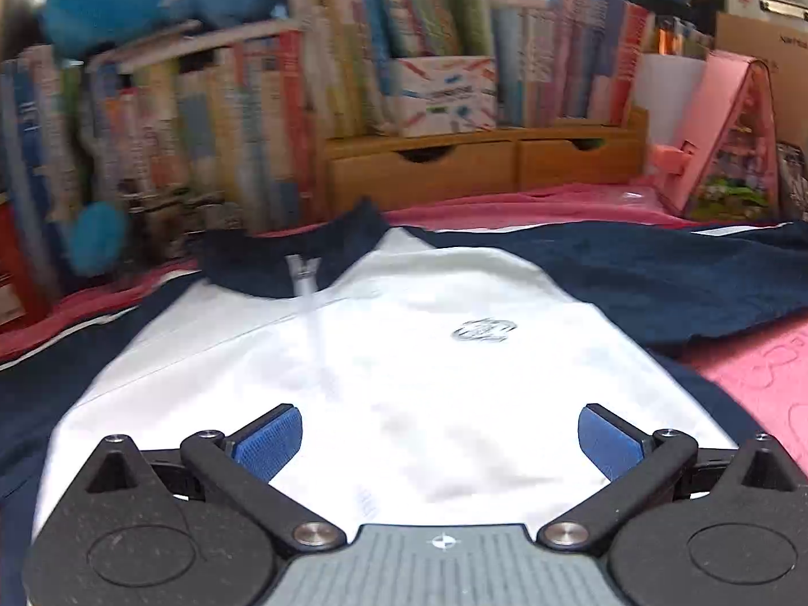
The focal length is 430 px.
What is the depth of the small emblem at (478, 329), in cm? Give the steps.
True size ≈ 3.6 cm
Endpoints: (457, 328), (511, 331)
Size in pixels = √((511 − 457)² + (331 − 328)²) = 54 px
Distance from the camera = focal length × true size / size in pixels = 430 × 3.6 / 54 = 28.7 cm
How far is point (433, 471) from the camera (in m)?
0.20
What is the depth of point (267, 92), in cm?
39.7
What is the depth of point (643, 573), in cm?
4.6
